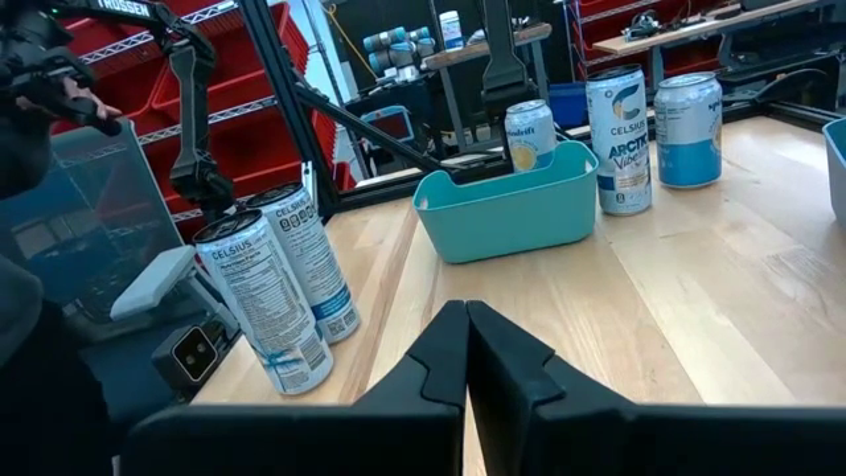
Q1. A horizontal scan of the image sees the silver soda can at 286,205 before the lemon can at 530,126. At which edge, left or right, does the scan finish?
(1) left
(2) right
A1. (2)

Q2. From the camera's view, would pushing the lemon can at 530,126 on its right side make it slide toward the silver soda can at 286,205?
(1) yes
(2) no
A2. (1)

